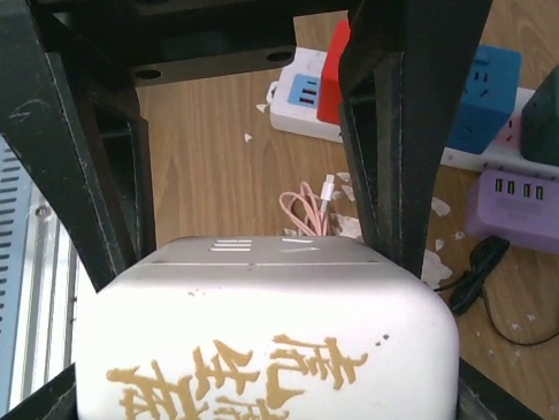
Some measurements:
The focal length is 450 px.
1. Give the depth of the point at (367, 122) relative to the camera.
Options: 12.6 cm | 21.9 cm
12.6 cm
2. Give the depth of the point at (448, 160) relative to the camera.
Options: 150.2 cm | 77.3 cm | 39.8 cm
39.8 cm
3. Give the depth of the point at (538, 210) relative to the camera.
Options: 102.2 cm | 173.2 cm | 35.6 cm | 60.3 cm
35.6 cm
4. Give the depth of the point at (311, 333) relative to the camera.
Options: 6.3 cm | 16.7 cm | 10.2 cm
6.3 cm
